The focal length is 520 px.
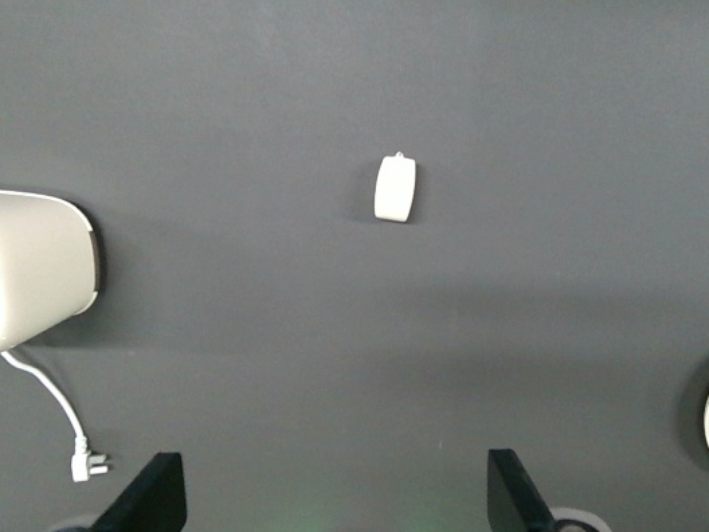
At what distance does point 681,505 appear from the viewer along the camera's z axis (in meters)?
0.623

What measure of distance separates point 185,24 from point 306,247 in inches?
9.99

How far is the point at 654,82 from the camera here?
0.513 metres

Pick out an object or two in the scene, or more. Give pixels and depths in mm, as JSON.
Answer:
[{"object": "white toaster", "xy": [11, 269], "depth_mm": 456}]

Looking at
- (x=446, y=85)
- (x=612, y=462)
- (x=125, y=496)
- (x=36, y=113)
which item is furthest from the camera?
(x=612, y=462)

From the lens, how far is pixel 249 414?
634 millimetres

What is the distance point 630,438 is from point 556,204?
11.95 inches

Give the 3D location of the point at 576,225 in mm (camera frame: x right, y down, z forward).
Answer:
(238, -44, 551)

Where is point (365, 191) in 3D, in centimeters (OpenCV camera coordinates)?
(1.2, -7.9, 56.0)

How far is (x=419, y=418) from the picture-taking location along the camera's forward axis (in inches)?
24.37

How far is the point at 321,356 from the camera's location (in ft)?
1.995

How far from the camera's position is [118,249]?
59.3 centimetres

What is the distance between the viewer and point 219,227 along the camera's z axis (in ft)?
1.902

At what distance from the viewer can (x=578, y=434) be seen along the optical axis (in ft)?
2.000

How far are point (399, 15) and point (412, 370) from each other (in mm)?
378

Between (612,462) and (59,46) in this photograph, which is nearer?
(59,46)

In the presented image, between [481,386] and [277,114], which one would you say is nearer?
[277,114]

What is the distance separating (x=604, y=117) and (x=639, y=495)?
45.9cm
